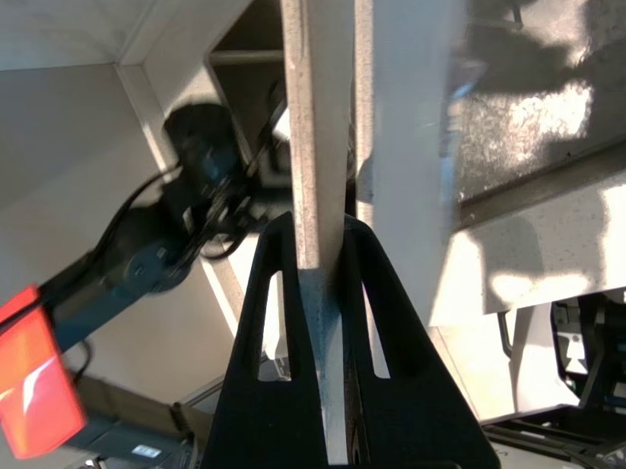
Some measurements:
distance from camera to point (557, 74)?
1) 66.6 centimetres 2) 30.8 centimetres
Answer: 1
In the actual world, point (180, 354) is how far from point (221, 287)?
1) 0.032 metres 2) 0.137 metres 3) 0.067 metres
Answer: 2
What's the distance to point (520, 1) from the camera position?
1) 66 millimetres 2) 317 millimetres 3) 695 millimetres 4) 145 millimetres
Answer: 3
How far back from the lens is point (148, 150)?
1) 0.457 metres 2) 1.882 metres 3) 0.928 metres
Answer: 3
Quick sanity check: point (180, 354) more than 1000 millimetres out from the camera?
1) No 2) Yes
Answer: 1
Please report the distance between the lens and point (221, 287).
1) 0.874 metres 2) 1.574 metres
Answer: 1
